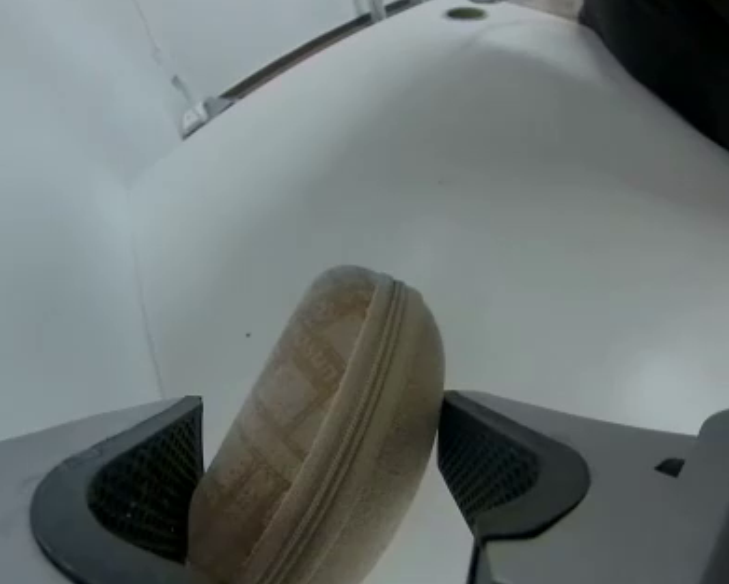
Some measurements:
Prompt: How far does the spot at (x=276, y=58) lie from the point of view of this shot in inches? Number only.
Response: 84.7

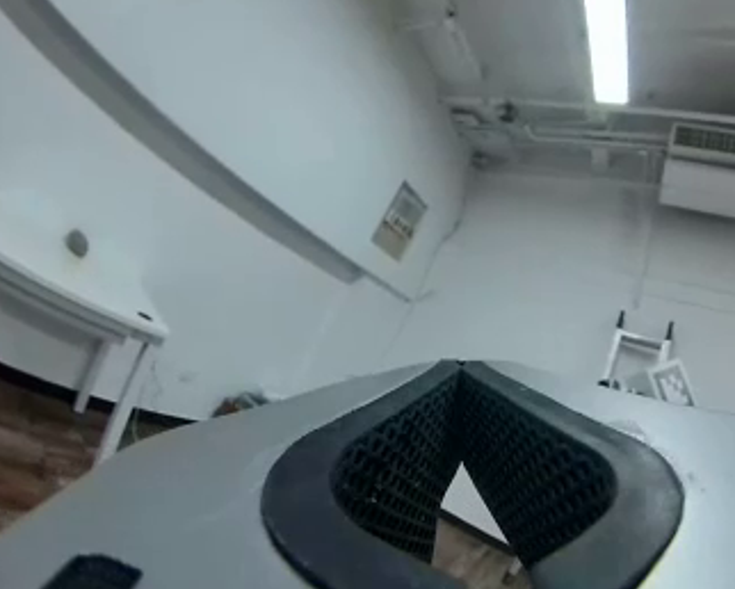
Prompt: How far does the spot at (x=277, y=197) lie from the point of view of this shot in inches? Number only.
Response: 82.5

